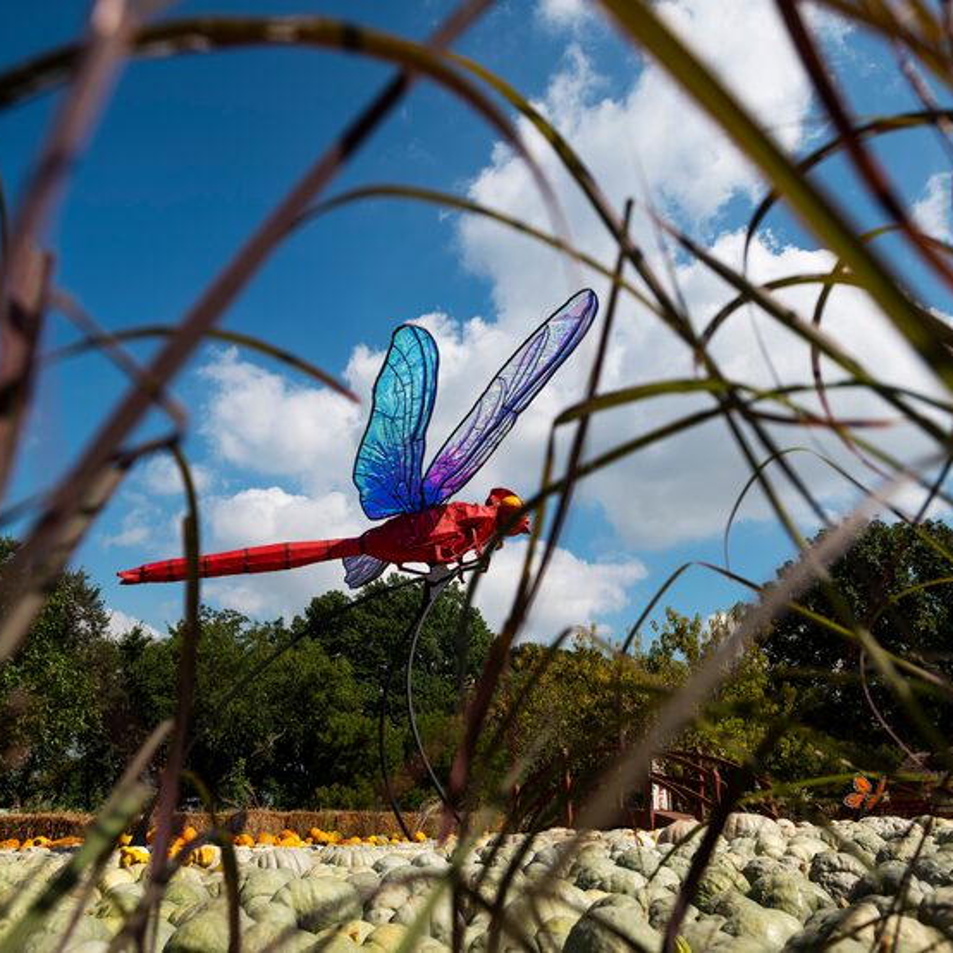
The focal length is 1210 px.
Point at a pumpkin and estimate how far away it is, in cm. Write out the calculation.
Location: (320, 902)
Endpoints: (274, 897), (362, 907)
Span in the image = sqrt((362 - 274)**2 + (907 - 897)**2) = 89 px
Real span ~ 36.0 cm
Distance from the camera = focal length * real span / span in the image = 1210 * 36.0 / 89 = 489.4 cm
